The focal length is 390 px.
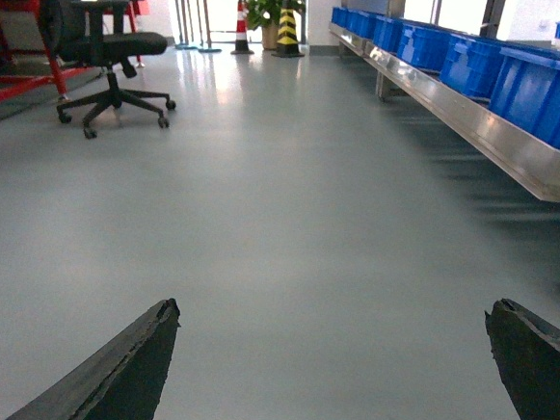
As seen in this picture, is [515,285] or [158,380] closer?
[158,380]

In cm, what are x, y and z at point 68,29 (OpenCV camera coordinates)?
(-101.2, -86.9, 191.6)

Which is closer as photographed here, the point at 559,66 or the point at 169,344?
the point at 169,344

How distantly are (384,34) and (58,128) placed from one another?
6.029 ft

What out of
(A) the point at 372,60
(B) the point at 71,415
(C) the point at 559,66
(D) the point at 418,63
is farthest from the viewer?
(A) the point at 372,60

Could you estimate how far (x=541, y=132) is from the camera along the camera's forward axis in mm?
838

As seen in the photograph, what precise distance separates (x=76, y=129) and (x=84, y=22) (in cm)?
54.5

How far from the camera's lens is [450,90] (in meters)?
1.216

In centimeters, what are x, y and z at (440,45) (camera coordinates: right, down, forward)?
(63.9, -65.7, 153.0)

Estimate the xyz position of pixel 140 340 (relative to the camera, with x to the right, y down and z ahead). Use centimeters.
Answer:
(-3.0, 2.8, 8.3)

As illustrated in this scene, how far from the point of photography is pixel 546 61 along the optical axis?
0.824 metres

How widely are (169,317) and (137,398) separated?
0.066ft

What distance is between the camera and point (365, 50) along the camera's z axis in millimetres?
2415

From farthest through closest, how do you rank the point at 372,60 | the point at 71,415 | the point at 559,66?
the point at 372,60 → the point at 559,66 → the point at 71,415

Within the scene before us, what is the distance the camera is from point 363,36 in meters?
2.602

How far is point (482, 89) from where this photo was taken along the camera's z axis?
1186 millimetres

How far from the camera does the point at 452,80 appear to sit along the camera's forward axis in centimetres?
133.7

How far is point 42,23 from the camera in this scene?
196.0cm

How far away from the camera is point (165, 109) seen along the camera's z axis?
8.142 ft

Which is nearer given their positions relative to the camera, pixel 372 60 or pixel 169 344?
pixel 169 344

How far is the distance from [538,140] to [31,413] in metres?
0.967
